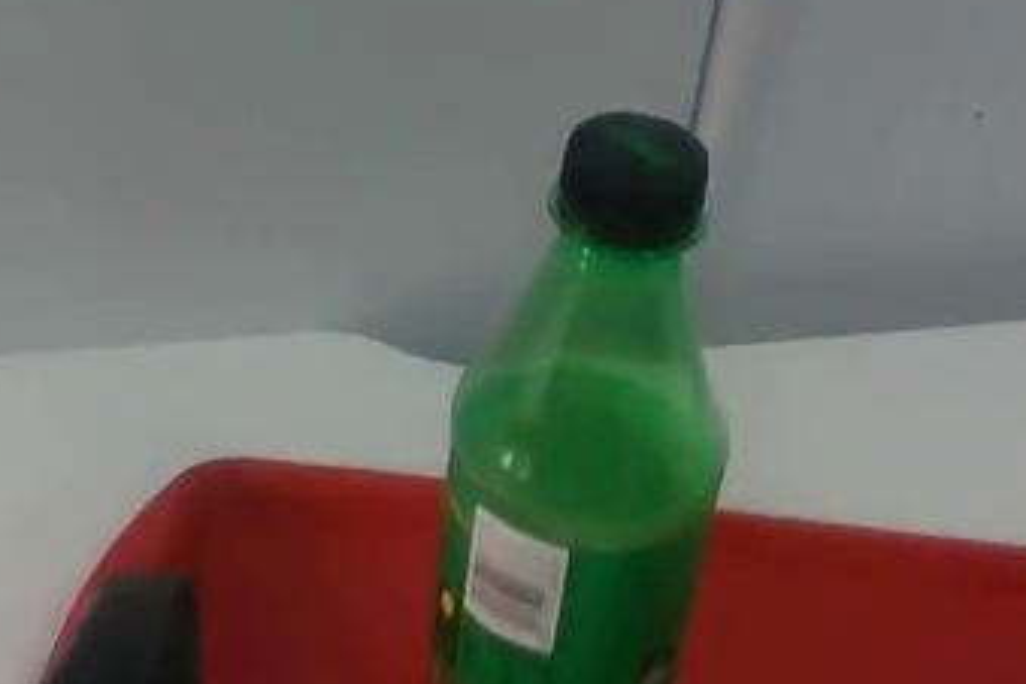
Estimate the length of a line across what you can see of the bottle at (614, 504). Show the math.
Actual size ≈ 5.7 cm
Endpoints: (447, 485), (709, 515)
Size in the image = √((709 − 447)² + (515 − 485)²) = 264 px
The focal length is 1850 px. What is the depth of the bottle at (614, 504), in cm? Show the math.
Depth = focal length × actual size ÷ size in the image = 1850 × 5.7 ÷ 264 = 39.9 cm
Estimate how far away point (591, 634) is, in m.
0.416
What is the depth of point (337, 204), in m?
0.671
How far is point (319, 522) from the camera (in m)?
0.607
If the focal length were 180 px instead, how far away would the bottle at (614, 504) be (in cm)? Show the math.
Depth = focal length × actual size ÷ size in the image = 180 × 5.7 ÷ 264 = 3.9 cm
